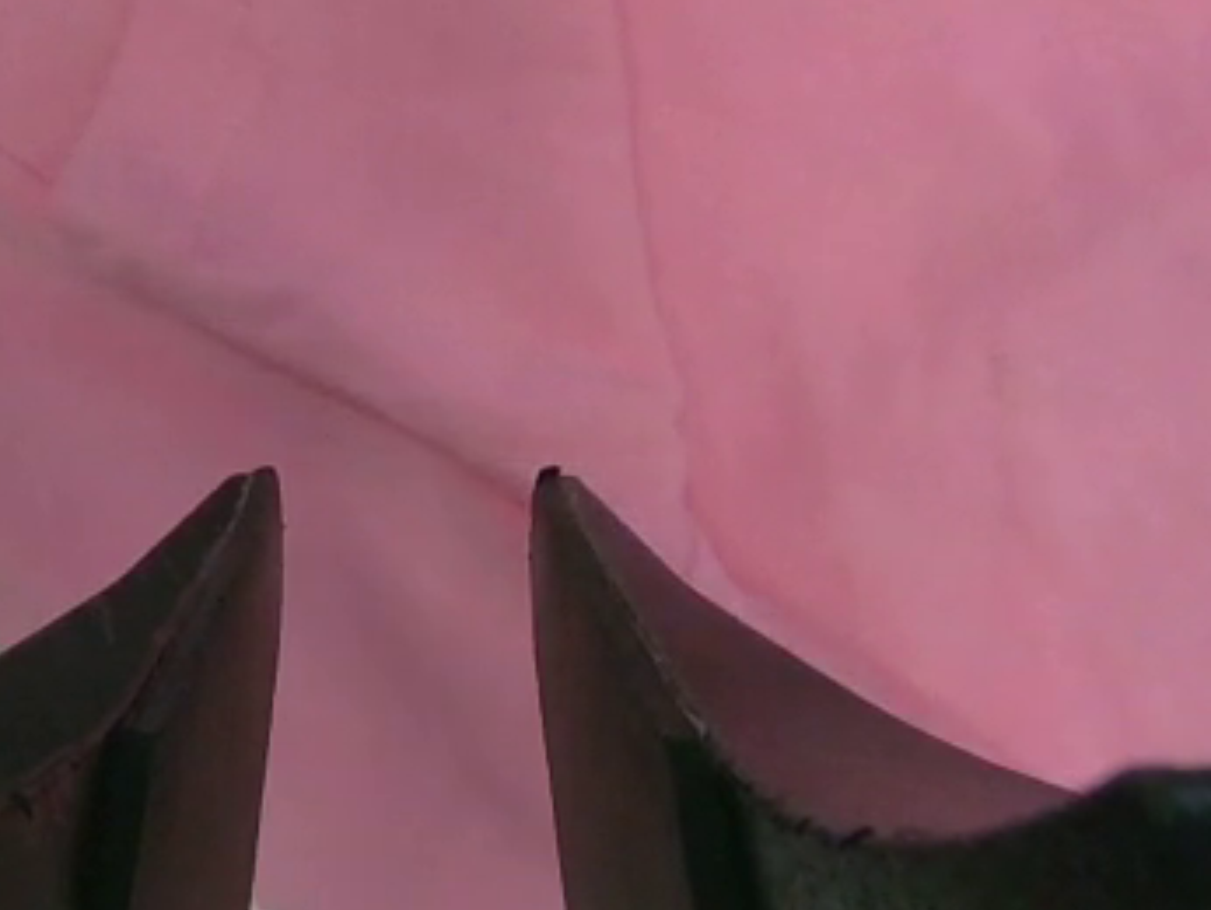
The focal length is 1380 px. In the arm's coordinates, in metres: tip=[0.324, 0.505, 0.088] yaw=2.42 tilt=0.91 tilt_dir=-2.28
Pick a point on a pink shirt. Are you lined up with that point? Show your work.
Pink shirt: at (792, 8)
Going straight down, the gripper lands at: (413, 471)
Error right in the picture ≈ 0.059 m
Error up in the picture ≈ 0.073 m
Picture right, in the arm's axes = (cos(yaw), sin(yaw)) = (cos(2.42), sin(2.42)) = (-0.751, 0.661)
Picture up, in the arm's axes = (-sin(yaw), cos(yaw)) = (-0.661, -0.751)
Move = error right × picture right + error up × picture up = 0.059 × (-0.751, 0.661) + 0.073 × (-0.661, -0.751) = (-0.093, -0.016) m
Goal = tip + move = (0.324, 0.505) + (-0.093, -0.016) = (0.231, 0.489) m
Distance to move = √((-0.093)² + (-0.016)²) = 0.094 m
Lined up (within 0.02 m)? 0.094 ≥ 0.02, so no
